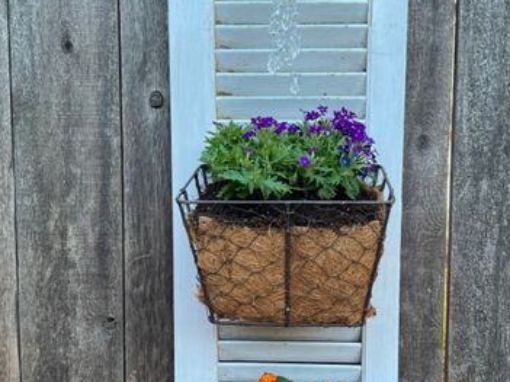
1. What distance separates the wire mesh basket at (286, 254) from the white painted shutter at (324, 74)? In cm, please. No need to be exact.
About 27 centimeters.
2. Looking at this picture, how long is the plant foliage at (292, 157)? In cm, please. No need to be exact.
About 21 centimeters.
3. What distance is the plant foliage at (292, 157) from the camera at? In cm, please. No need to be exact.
About 111 centimeters.
